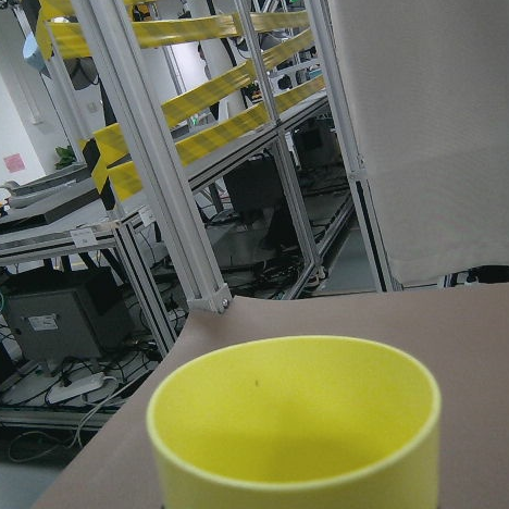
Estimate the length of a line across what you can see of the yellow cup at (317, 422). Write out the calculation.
Physical span ~ 7.1 cm
Edges: (147, 422), (437, 422)
Span in pixels = 437 - 147 = 290 px
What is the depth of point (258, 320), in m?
0.476
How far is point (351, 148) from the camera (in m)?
1.016
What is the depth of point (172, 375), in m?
0.147
